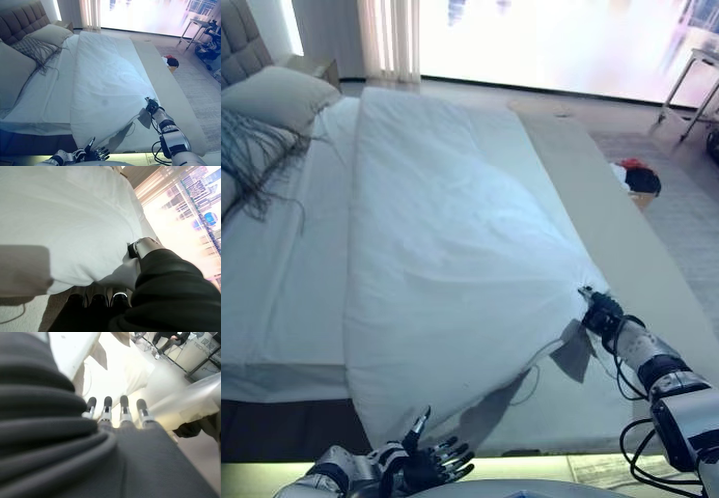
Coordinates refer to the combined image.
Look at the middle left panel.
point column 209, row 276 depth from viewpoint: 2911 mm
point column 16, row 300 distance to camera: 242 mm
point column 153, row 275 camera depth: 54 mm
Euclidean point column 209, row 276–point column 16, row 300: 3949 mm
